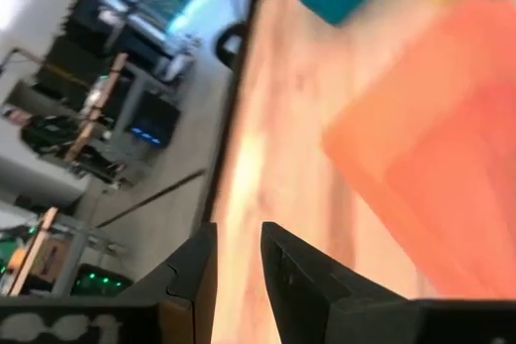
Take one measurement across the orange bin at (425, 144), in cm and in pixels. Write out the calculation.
Real span ≈ 16.4 cm
Edge pixels: (425, 34), (425, 274)
Span in pixels = 274 - 34 = 240 px
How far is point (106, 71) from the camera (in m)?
3.731
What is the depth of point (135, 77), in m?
3.629
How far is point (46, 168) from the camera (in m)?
4.912
